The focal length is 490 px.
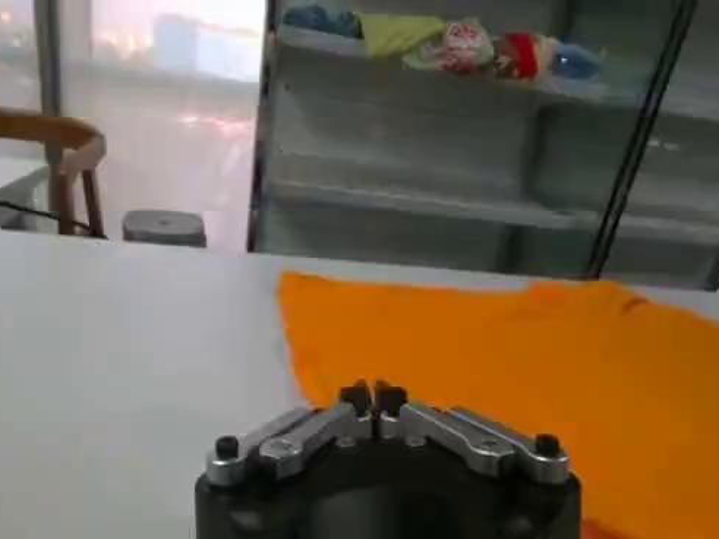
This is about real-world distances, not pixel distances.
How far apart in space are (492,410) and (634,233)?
132.1 centimetres

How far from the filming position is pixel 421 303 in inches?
20.16

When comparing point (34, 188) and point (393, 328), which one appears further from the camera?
point (34, 188)

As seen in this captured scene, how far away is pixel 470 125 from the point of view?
64.24 inches

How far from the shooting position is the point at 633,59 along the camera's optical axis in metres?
1.29

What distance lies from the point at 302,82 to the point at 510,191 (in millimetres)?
779

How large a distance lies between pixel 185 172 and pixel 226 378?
1556 millimetres

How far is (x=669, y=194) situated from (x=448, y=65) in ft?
3.67

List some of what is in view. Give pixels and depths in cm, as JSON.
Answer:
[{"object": "orange cloth", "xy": [561, 381], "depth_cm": 40.9}]

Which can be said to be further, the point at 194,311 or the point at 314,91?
the point at 314,91

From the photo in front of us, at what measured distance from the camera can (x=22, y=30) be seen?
1.51 metres

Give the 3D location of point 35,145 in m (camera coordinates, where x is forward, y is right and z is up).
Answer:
(1.578, -1.089, 0.416)

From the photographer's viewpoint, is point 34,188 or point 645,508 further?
point 34,188

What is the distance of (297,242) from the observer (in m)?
1.65

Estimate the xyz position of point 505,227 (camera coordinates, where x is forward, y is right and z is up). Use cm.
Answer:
(176.1, 52.5, 15.0)

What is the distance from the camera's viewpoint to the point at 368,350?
40.4cm

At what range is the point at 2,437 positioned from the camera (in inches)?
10.06

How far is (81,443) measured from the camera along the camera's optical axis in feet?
0.86
